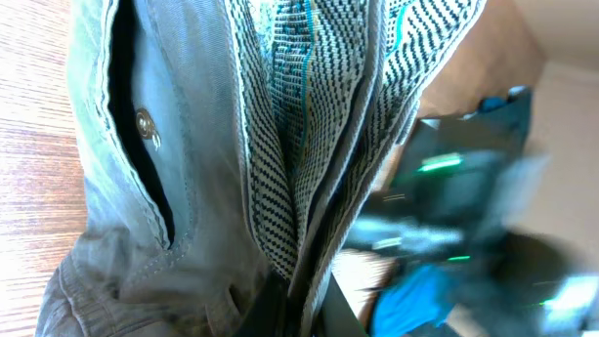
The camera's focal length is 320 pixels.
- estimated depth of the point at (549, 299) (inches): 7.7
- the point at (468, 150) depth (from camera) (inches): 7.6
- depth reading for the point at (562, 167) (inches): 30.2
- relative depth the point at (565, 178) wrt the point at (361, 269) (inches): 7.0
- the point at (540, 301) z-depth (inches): 7.6
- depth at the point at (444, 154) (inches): 7.9
